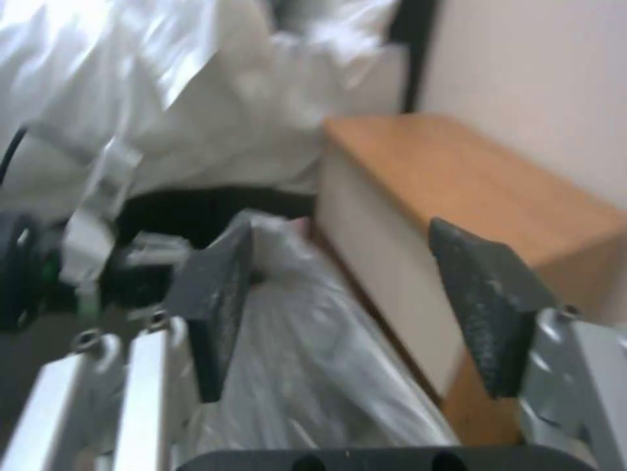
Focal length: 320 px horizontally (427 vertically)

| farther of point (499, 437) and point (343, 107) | point (343, 107) |
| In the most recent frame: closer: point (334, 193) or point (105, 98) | point (105, 98) |
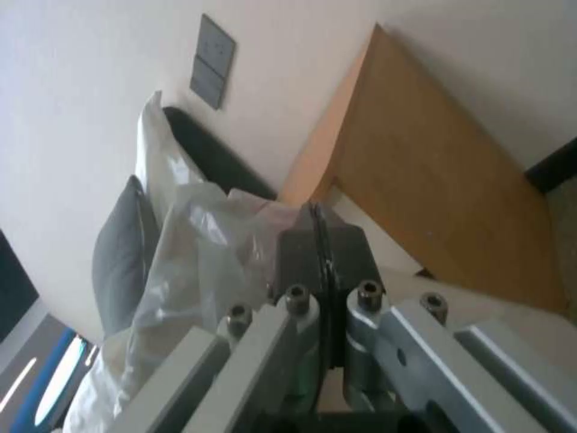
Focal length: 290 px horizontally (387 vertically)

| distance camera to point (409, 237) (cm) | 37 |
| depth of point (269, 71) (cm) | 69 |
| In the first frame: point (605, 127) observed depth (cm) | 49 |
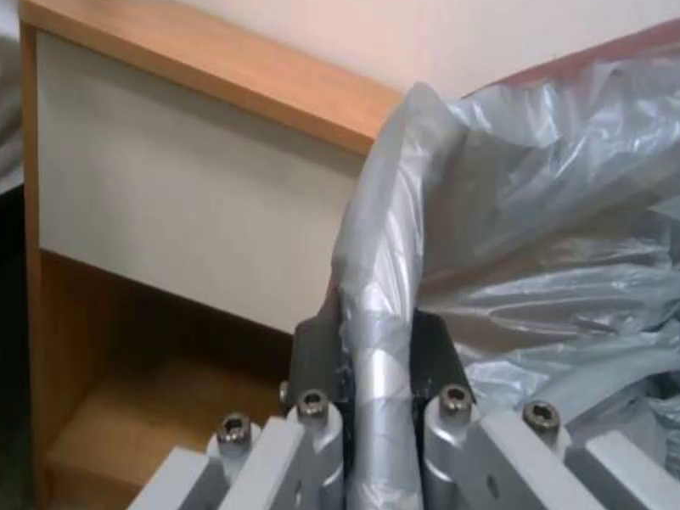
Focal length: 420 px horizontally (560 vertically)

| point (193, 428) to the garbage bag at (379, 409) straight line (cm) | 54 |
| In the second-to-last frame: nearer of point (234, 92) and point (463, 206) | point (463, 206) |
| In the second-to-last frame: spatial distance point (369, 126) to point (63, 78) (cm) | 105 |
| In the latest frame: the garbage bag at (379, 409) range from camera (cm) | 10 |
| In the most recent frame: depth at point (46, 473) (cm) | 48 |
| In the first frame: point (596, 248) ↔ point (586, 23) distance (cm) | 28 |
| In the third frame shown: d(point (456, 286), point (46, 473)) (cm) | 54 |
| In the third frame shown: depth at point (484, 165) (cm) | 16 |
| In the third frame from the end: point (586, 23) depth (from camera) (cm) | 50 |
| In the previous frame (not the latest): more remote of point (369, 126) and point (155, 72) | point (155, 72) |
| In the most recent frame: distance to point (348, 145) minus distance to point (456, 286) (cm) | 16 |
